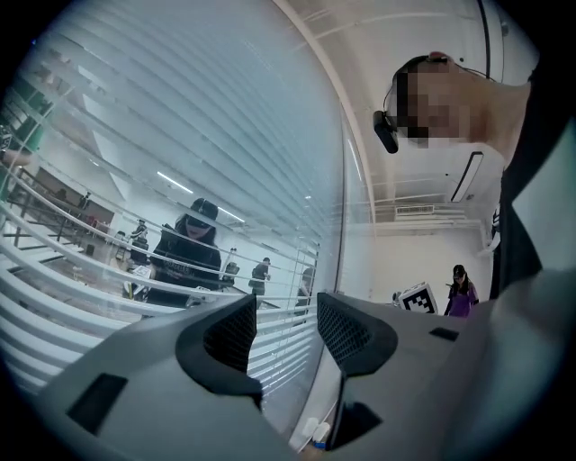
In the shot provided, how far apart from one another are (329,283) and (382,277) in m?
3.184

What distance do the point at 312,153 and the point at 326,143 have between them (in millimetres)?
118

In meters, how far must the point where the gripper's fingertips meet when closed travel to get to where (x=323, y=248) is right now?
0.209

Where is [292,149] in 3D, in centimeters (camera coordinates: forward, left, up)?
(24.1, -1.0, 15.3)

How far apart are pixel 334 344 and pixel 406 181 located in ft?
10.143

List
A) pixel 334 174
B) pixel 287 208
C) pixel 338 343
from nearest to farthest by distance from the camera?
1. pixel 338 343
2. pixel 287 208
3. pixel 334 174

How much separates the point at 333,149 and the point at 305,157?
20.8 centimetres

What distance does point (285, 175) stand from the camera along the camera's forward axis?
222 millimetres

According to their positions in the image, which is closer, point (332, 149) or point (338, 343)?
point (338, 343)

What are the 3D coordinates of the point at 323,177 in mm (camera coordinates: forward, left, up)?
(331, -92, 132)

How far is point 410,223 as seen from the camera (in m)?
2.330

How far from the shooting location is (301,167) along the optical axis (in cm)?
26.1

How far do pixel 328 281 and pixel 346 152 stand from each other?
546 millimetres

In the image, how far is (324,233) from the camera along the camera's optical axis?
0.313m

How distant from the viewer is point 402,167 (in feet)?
5.866

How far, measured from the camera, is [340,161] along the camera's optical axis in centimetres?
44.2

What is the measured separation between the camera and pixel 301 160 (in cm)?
25.9

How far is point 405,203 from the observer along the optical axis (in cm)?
238.1

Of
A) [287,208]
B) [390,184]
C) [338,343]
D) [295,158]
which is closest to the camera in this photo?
[338,343]

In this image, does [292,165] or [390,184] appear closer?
[292,165]

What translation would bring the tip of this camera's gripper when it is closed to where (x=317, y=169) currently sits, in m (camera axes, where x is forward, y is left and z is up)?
(0.200, -0.064, 0.197)

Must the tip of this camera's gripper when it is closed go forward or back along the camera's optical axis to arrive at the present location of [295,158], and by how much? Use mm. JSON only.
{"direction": "forward", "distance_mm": 135}

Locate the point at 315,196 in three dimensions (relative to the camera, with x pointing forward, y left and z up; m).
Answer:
(0.294, -0.062, 0.072)

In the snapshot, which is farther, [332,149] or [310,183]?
[332,149]

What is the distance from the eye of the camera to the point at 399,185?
213.6cm

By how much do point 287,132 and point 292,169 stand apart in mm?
78
